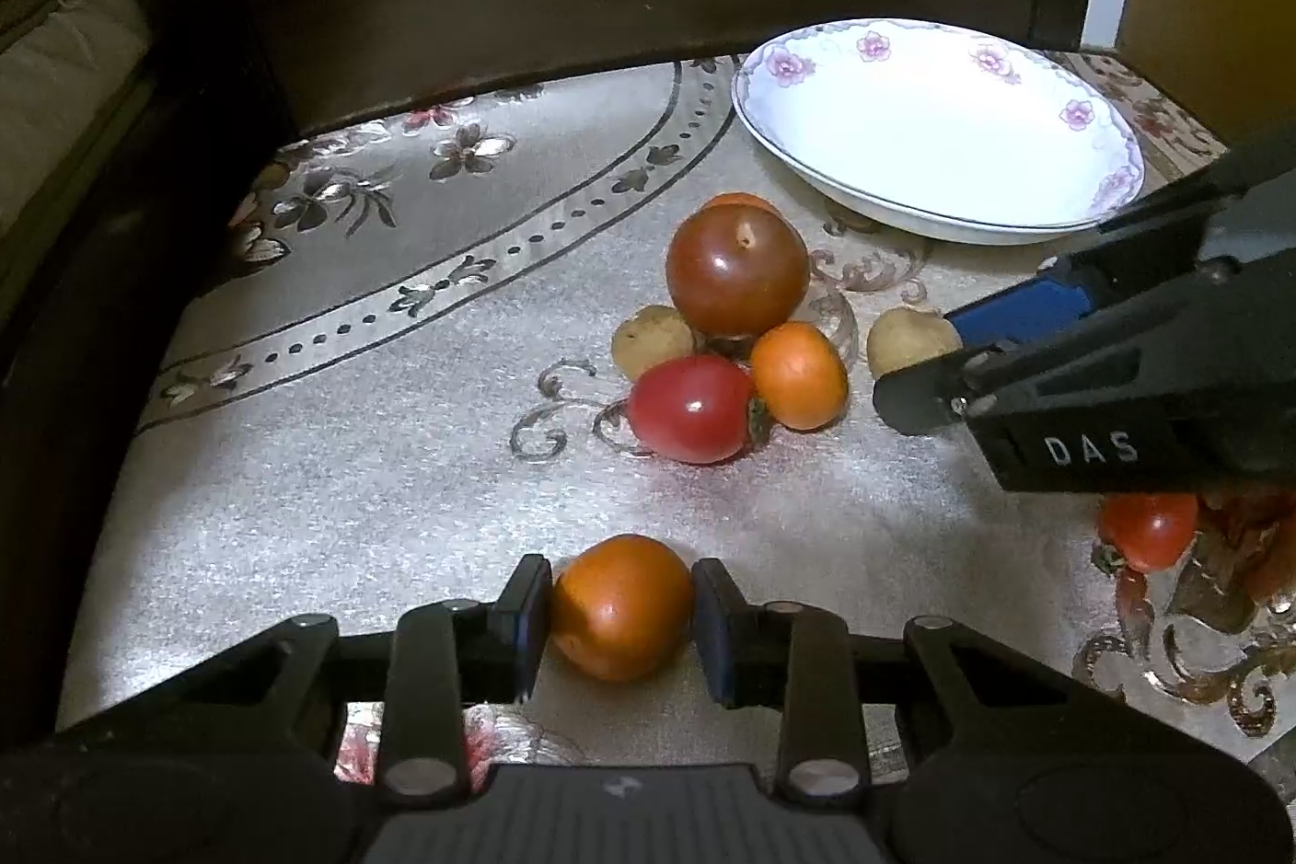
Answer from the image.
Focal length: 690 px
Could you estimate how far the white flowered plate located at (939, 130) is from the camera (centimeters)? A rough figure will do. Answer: About 27 centimeters.
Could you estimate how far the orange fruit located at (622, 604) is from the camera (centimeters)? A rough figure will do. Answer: About 14 centimeters.
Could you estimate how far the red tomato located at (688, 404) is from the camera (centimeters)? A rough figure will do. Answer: About 18 centimeters.
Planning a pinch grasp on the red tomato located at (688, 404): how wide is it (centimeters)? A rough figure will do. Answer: About 3 centimeters.
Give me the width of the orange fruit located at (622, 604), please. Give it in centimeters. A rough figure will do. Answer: About 3 centimeters.
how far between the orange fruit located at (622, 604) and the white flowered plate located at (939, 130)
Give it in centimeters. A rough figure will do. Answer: About 26 centimeters.
